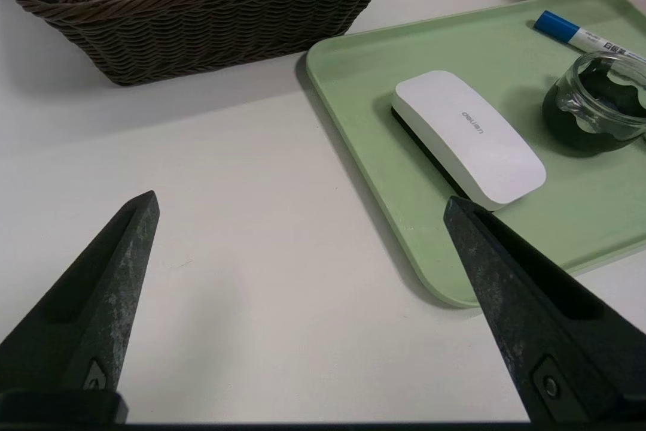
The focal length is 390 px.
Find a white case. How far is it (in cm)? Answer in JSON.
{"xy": [468, 134], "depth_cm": 28.7}
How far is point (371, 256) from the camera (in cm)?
27.4
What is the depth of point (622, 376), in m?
0.064
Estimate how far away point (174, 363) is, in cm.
23.4
